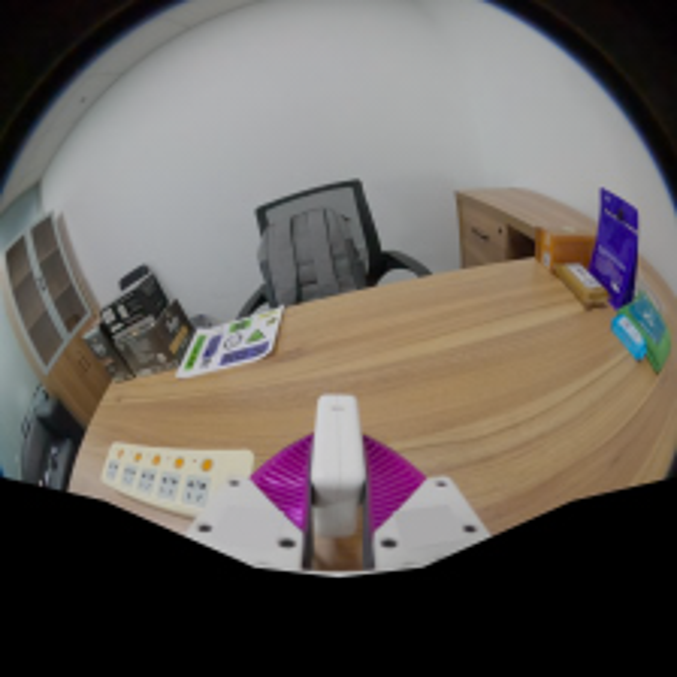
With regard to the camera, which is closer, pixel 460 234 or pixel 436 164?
pixel 460 234

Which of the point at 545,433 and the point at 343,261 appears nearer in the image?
the point at 545,433

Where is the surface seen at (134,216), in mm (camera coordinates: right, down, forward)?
(-1357, -806, 1194)

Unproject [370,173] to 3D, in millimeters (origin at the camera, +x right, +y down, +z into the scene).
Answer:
(168, -878, 1217)

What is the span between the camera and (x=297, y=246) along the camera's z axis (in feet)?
2.610

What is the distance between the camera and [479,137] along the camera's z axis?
103.4 centimetres

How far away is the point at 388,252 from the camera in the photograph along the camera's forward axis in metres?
0.906

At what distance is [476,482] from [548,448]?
0.079 metres

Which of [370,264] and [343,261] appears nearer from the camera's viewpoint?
[343,261]

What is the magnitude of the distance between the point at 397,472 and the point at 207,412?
0.292 m

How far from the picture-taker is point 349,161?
1175mm

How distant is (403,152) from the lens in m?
1.139

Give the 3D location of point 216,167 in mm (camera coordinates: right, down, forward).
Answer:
(-684, -945, 1123)

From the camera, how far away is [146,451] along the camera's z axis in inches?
9.05

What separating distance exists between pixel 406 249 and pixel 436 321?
1273 mm

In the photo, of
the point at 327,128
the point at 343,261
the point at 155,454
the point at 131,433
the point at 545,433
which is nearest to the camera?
the point at 545,433

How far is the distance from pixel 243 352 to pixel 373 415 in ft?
0.788

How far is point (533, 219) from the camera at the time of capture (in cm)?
58.0

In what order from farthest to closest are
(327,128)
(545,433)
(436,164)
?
(436,164)
(327,128)
(545,433)

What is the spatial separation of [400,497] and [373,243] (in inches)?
35.89

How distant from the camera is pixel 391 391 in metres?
0.271

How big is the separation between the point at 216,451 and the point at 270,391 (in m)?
0.112

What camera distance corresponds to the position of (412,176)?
122.3 cm
